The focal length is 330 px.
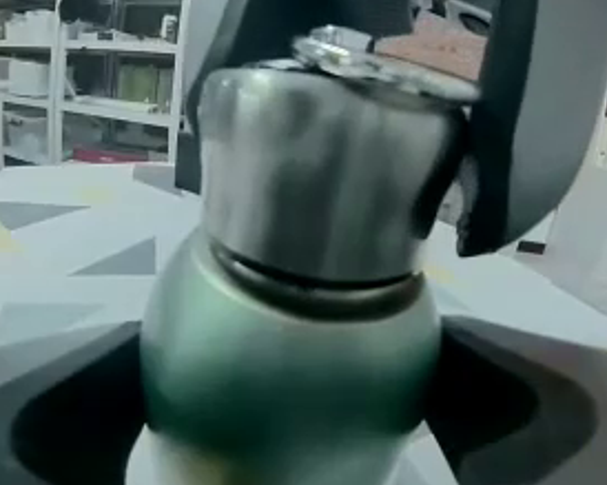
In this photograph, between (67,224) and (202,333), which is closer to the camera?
(202,333)

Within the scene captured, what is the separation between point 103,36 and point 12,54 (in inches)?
35.60

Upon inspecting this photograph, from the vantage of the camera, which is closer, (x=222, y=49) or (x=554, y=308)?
(x=222, y=49)

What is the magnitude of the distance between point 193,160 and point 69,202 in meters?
0.138

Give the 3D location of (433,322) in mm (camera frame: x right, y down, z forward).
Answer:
(36, 23, 93)

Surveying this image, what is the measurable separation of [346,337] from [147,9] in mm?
2717

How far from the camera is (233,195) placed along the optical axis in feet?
0.244

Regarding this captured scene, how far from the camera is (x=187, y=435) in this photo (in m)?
0.087

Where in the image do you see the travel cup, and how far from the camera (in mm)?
(284,379), 76 mm

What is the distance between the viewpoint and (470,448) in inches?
3.80

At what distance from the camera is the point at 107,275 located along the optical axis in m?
0.203

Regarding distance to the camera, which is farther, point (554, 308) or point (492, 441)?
point (554, 308)

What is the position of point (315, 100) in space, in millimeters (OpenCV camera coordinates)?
(3, -27, 60)

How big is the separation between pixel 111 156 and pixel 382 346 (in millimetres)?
2436

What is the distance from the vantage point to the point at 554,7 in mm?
41

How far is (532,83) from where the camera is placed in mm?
44

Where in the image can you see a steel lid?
(328,167)

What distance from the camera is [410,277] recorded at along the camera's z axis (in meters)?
0.087

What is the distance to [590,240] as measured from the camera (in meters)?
1.973
